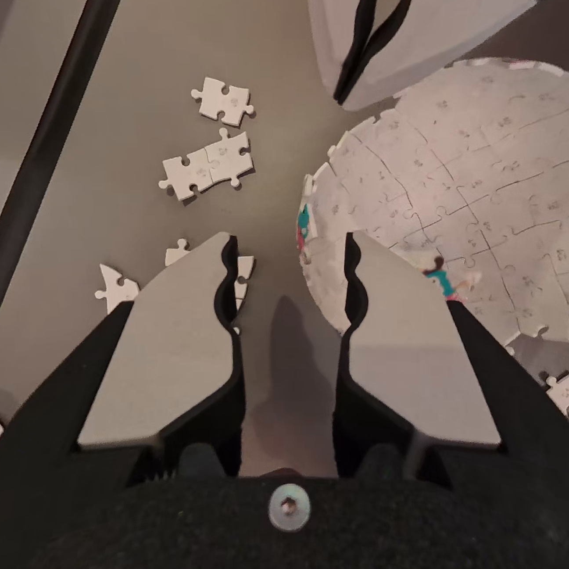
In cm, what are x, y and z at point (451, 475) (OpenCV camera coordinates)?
(2.7, 3.0, 5.8)

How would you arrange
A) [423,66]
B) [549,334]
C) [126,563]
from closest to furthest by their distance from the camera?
[126,563], [423,66], [549,334]

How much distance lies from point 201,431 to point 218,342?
19 millimetres

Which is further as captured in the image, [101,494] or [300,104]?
[300,104]

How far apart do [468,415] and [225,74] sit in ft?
0.784

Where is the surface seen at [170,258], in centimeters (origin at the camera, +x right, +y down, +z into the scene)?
(-7.4, -1.8, 23.1)

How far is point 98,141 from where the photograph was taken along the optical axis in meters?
0.236

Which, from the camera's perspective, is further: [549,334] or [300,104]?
[300,104]

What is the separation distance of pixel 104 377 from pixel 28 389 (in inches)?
8.91

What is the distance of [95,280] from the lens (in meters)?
0.241

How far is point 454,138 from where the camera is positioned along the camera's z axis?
0.165 m

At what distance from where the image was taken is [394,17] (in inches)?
3.57

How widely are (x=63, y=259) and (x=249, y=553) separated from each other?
0.248 meters

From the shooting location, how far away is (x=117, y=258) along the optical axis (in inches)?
9.38

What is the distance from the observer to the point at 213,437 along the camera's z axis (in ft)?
0.243

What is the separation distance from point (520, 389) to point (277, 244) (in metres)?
0.171

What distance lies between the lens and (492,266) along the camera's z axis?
186 mm

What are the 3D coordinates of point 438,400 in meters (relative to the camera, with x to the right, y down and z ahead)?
(0.029, 0.022, 0.068)

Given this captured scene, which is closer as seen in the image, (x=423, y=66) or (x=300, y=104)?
(x=423, y=66)

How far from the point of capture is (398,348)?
7.9cm

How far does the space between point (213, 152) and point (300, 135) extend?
0.058 m

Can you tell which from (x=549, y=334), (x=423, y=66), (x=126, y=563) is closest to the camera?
(x=126, y=563)

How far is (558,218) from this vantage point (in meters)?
0.155
